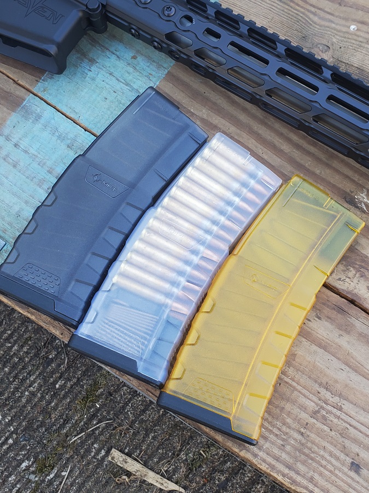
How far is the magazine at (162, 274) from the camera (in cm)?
27.1
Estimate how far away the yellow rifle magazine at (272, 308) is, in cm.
26.4
